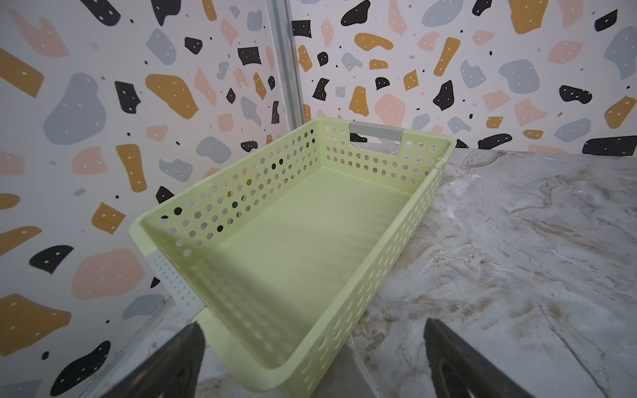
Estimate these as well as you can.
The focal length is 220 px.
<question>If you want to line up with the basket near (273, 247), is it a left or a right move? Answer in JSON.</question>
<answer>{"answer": "left"}</answer>
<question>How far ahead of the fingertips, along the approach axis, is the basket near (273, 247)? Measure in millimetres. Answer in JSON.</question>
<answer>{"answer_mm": 165}</answer>
